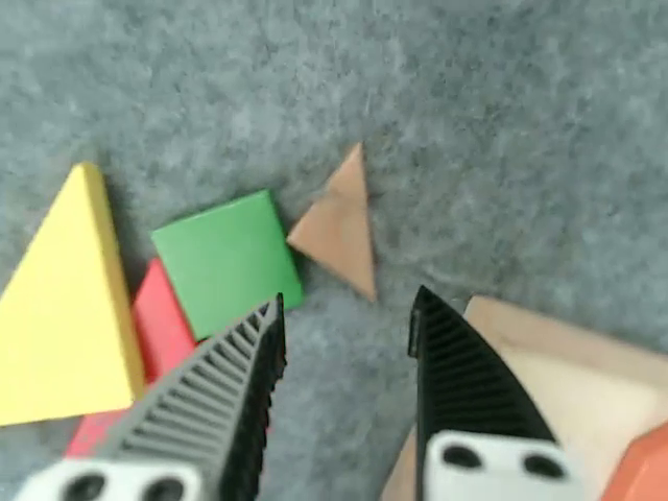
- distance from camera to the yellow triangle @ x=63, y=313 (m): 0.133
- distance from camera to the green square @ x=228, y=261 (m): 0.140
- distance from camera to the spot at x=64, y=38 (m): 0.131
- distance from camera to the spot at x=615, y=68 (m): 0.148
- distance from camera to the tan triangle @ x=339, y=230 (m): 0.148
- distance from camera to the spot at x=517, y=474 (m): 0.070
